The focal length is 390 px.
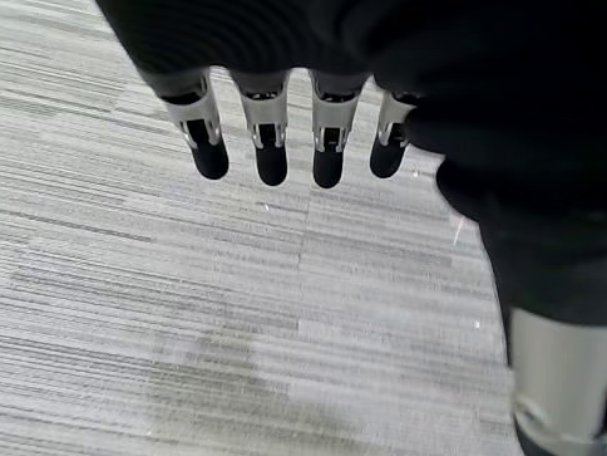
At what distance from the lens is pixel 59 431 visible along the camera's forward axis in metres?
0.539

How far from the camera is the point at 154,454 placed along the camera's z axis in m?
0.535

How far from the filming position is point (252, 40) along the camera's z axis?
3.04 inches

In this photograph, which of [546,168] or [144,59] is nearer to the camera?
[546,168]

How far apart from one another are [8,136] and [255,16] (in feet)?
3.166

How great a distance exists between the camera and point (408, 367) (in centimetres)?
64.5

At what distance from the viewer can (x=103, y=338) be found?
0.619 metres

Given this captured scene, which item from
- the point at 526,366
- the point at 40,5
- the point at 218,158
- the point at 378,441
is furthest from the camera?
the point at 40,5

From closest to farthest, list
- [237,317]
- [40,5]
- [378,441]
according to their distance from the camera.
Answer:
[378,441], [237,317], [40,5]

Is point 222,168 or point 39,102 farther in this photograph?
point 39,102

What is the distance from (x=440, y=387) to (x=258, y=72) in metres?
0.666

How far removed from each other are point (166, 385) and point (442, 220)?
631mm

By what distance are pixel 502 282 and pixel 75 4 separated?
1397 mm

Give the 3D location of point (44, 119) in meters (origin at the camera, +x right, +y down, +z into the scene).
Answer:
(-0.532, -0.219, 0.873)

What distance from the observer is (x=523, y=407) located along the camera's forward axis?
3.06 inches

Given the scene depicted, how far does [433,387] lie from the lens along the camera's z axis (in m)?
0.629

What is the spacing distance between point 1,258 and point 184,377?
14.48 inches

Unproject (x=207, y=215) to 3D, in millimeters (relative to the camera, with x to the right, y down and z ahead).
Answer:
(-185, -22, 780)

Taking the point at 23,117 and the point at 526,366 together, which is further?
the point at 23,117

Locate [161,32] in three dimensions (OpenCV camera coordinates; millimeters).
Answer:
(-26, -35, 78)

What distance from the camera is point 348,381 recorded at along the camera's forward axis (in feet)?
2.032

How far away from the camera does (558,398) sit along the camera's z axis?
0.069 meters

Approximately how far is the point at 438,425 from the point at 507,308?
63.4cm
